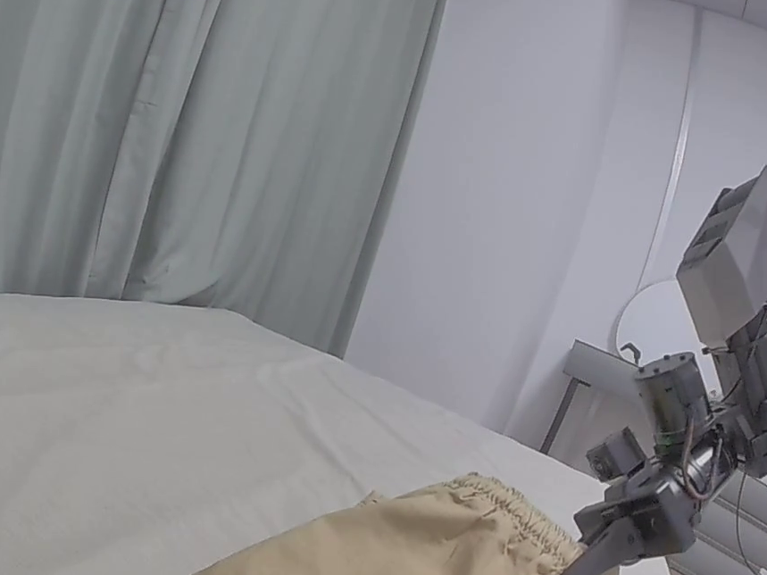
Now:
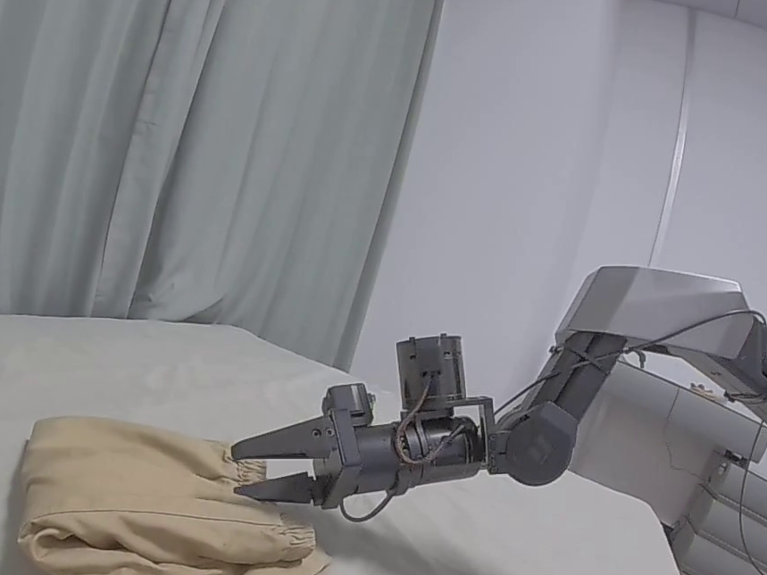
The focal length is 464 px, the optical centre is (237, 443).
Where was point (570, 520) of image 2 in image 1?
[563, 516]
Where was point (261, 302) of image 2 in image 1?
[256, 286]
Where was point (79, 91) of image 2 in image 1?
[76, 70]
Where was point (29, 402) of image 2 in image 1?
[18, 377]
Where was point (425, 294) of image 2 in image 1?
[423, 283]
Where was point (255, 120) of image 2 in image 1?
[255, 103]
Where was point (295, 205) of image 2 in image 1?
[293, 190]
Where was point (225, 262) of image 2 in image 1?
[221, 245]
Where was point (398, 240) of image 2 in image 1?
[396, 228]
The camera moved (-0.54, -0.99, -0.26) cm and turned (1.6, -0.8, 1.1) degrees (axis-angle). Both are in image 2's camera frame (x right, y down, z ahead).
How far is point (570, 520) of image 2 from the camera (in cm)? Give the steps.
Match in image 1: (563, 516)
Lens distortion: too large to triangulate
Estimated depth ~ 64.8 cm
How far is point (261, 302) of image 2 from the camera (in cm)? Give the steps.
Match in image 1: (256, 286)
Lens distortion: small
Corrected for the turn = (256, 286) rotated by (-1.6, 0.8, -1.1) degrees = (259, 300)
Parallax in x = 259 - 261 = -2 px, too small to triangulate
Estimated depth ~ 177.5 cm
